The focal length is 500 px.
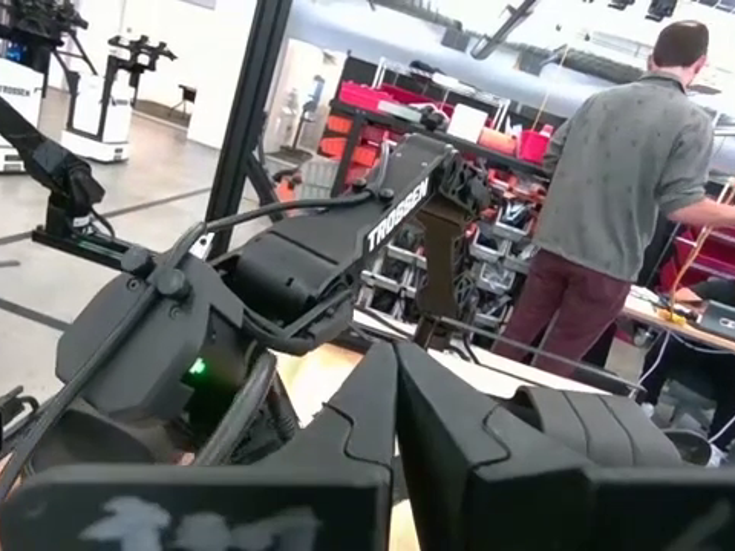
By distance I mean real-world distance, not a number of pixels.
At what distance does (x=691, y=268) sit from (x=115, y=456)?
415.8 cm

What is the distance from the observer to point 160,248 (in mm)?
2802

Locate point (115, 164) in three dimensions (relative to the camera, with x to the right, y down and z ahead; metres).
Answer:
(-2.095, -0.923, 4.020)

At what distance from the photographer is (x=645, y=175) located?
60.27 inches

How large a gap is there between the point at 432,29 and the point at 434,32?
3.0cm

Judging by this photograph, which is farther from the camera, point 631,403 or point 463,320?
point 463,320

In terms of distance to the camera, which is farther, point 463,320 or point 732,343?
point 732,343

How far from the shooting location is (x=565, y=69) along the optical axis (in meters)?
4.494

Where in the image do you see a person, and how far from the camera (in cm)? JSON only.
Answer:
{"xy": [617, 199], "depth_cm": 157.2}

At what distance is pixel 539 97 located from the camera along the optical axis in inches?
178.67

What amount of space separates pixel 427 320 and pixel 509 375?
0.183 metres

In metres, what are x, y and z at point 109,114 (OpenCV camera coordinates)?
(-1.970, -1.233, 3.685)

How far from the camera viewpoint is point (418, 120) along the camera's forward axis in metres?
2.181

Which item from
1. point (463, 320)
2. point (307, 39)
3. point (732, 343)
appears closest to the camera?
point (463, 320)

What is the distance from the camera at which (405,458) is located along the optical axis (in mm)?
91

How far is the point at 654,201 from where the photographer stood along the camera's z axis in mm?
1560

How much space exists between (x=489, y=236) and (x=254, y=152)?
1673mm

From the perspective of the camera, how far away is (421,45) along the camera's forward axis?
4.508m
